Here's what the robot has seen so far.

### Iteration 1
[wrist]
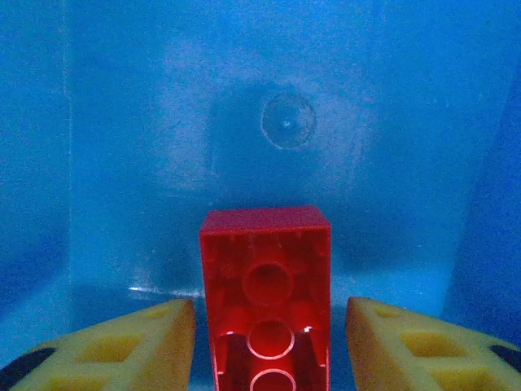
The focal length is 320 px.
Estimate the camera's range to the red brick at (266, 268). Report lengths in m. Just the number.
0.080
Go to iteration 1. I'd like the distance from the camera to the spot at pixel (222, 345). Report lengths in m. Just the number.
0.084

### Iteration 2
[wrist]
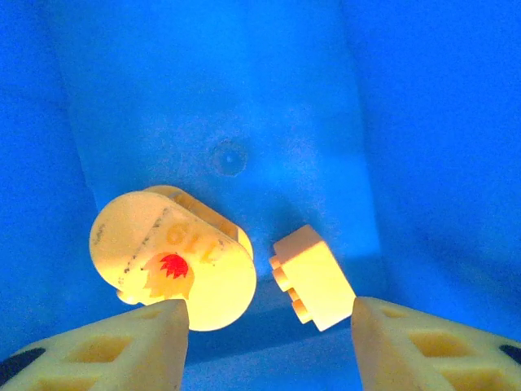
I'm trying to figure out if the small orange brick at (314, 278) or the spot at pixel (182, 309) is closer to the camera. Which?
spot at pixel (182, 309)
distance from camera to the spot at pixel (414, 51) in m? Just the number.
0.098
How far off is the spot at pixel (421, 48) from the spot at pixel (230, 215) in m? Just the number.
0.098
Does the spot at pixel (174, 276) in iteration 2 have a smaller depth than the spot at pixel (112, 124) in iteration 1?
No
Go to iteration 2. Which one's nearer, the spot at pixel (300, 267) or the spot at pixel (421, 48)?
spot at pixel (421, 48)
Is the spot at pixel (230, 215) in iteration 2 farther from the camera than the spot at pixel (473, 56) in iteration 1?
Yes
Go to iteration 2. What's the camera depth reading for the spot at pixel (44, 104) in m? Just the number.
0.122
